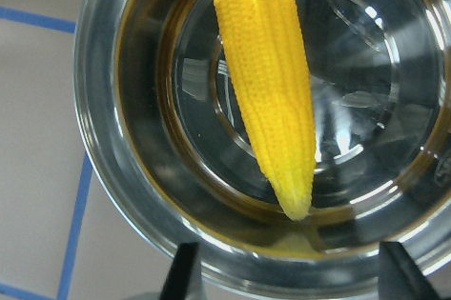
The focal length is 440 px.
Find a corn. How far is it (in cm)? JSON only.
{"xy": [260, 31], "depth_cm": 25.5}
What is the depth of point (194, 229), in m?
0.238
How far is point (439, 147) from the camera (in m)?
0.269
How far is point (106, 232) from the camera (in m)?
0.369
